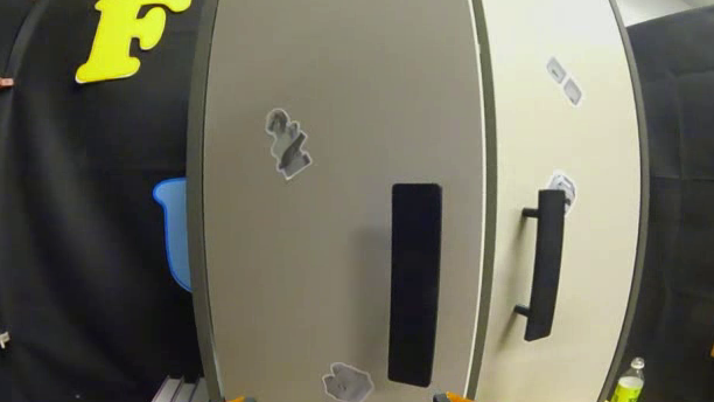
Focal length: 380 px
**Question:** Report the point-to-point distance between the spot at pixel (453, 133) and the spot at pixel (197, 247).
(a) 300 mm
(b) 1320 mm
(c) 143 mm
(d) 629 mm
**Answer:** (a) 300 mm

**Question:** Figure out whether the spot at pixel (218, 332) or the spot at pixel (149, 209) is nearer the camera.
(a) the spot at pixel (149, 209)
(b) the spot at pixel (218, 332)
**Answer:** (b) the spot at pixel (218, 332)

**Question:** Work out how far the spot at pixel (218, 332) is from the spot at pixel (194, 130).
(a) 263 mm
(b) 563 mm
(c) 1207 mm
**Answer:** (a) 263 mm

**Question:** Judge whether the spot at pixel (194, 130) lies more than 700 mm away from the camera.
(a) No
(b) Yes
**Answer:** (a) No

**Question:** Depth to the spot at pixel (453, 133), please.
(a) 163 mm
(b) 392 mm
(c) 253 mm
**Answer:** (c) 253 mm

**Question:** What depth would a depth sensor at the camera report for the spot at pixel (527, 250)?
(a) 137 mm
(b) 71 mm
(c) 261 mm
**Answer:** (c) 261 mm

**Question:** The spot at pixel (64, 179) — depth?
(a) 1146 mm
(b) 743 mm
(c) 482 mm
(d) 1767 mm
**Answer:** (b) 743 mm

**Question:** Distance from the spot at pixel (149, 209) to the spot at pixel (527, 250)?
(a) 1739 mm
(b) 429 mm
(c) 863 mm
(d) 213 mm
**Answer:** (c) 863 mm

